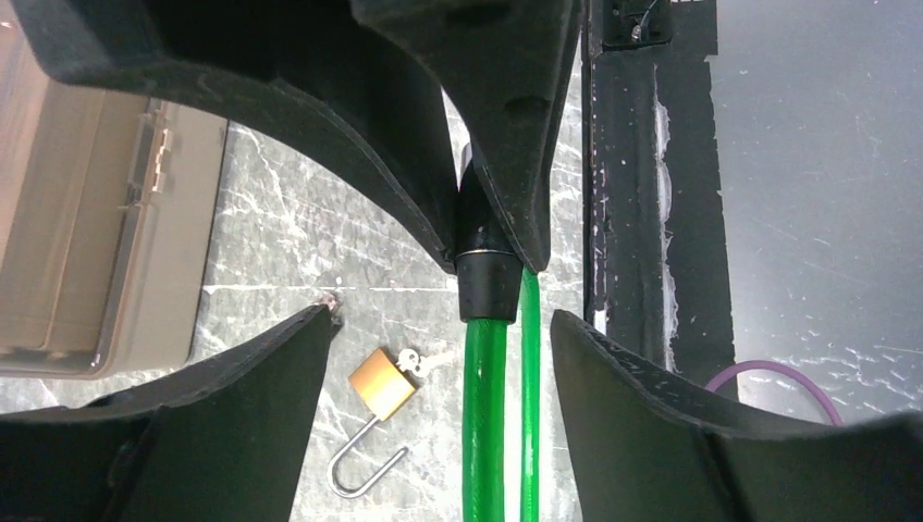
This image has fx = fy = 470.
The side-to-side move that centers the gripper on the brass padlock at 385,388 is 0.067 m left.
The remaining forward travel before the fingers are even with the brass padlock at 385,388 is 0.111 m.
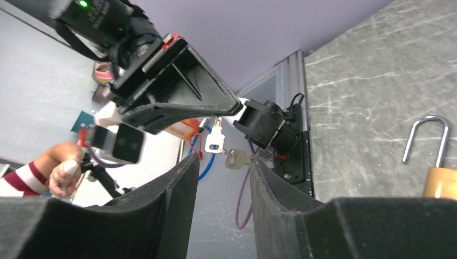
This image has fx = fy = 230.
The side-to-side move that centers the gripper on the brass padlock is 0.268 m right.
The remaining forward travel before the fingers are even with the brass padlock is 0.049 m.
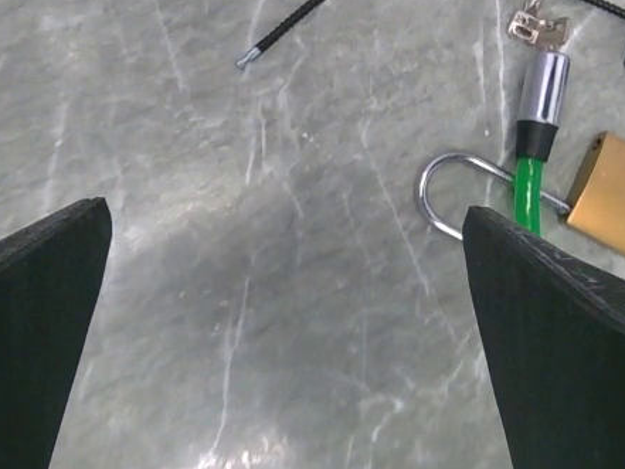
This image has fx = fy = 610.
The side-to-side move that centers the gripper on the brass padlock is 0.171 m right.
The remaining forward travel before the fingers are even with the brass padlock is 0.109 m.
